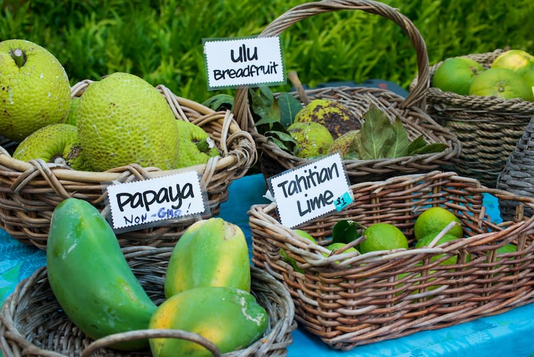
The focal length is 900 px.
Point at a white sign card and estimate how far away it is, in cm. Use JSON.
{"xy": [156, 200], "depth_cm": 128.4}
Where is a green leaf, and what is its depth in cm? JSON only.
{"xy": [374, 136], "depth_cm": 148.9}
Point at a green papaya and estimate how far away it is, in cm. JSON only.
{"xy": [94, 275], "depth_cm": 113.3}
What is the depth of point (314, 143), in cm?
153.9
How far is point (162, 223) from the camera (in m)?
1.30
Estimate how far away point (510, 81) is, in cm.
166.6
